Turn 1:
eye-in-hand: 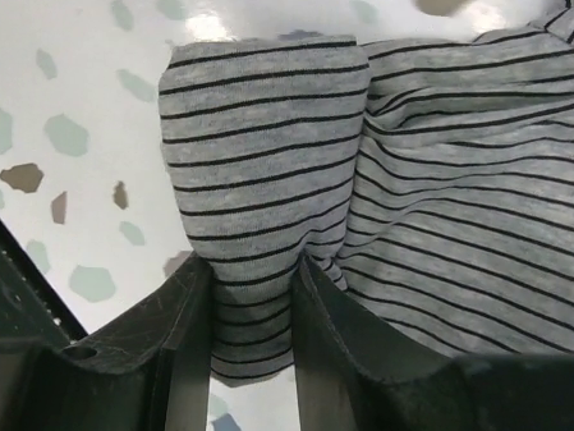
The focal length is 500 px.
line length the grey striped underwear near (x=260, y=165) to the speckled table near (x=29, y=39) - 11.6 centimeters
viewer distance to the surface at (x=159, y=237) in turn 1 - 18.3 centimeters
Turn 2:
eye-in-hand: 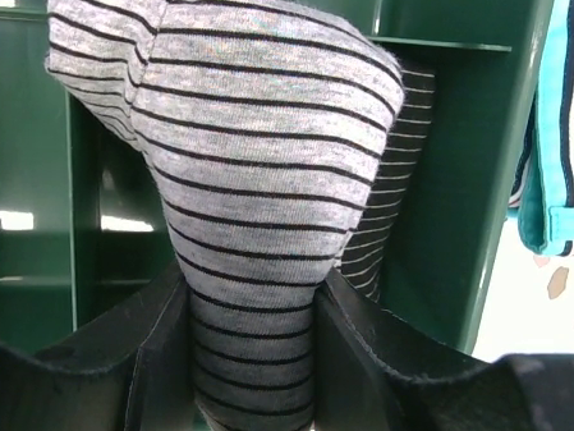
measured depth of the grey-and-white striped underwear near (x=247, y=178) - 9.8 centimeters
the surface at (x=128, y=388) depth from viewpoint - 6.6 centimeters
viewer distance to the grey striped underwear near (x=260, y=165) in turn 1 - 11.9 centimeters
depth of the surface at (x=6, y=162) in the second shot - 18.8 centimeters
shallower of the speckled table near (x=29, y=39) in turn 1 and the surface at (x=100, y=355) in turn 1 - The surface at (x=100, y=355) in turn 1
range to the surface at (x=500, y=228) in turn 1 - 14.7 centimeters
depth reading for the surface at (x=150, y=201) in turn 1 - 18.0 centimeters
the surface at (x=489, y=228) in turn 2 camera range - 15.5 centimeters
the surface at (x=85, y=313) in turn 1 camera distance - 19.9 centimeters
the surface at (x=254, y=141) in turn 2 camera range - 9.6 centimeters
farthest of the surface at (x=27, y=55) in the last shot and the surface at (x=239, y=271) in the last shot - The surface at (x=27, y=55) in the last shot
